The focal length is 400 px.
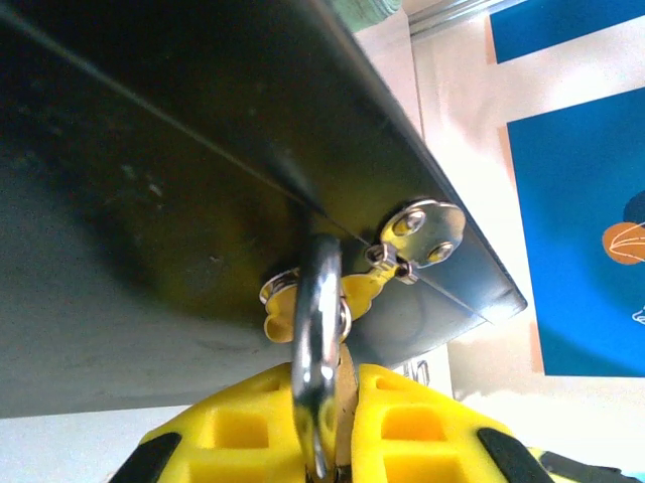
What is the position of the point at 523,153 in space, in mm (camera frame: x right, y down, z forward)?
(330, -144, 648)

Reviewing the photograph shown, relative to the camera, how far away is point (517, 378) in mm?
619

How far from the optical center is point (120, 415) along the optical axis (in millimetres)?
161

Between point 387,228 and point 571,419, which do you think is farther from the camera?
point 571,419

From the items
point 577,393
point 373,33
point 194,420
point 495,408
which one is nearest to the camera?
point 194,420

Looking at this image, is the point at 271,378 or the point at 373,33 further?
the point at 373,33

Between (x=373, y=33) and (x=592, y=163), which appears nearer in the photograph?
(x=373, y=33)

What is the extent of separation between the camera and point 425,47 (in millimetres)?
751

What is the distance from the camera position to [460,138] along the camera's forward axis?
0.701m

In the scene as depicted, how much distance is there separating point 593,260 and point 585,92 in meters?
0.264

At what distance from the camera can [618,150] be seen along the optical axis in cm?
58.5

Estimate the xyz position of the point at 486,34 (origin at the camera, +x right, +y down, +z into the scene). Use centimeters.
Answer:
(29.1, -36.8, 69.9)

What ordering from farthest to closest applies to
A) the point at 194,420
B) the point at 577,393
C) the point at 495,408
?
the point at 495,408 > the point at 577,393 > the point at 194,420

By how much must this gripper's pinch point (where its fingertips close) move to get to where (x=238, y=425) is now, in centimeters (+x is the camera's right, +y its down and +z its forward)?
(-1.7, -0.1, -2.2)

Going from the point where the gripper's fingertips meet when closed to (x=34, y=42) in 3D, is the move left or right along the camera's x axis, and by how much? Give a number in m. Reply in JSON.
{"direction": "left", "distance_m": 0.027}

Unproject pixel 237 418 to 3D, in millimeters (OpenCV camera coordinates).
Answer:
(-15, 32, 71)

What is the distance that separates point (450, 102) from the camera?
716 mm

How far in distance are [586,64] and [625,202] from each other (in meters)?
0.228

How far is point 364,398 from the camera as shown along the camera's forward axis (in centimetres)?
7.4

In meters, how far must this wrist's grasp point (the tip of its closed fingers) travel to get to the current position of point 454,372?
0.643

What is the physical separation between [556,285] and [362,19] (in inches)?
20.31

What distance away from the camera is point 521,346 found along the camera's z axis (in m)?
0.621

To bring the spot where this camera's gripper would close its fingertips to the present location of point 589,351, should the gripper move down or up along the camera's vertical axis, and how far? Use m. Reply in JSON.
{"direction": "down", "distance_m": 0.128}

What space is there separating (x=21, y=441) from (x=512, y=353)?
0.648 metres

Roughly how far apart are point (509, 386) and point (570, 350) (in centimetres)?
10.7

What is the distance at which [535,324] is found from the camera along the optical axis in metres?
0.614

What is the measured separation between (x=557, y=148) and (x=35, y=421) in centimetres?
71.2
